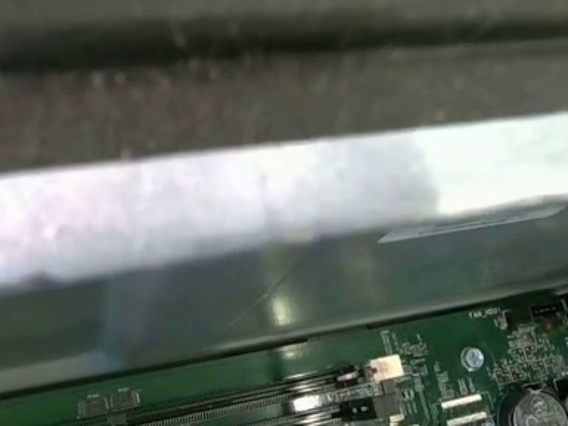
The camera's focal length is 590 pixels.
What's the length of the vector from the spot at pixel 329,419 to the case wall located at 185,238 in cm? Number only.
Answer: 15.9
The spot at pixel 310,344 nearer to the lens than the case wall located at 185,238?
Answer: no
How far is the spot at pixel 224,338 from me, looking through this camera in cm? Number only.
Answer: 16.0
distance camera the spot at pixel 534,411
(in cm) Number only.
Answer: 19.2
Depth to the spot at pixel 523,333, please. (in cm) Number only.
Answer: 20.9
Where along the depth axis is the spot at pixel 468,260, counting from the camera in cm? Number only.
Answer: 12.7
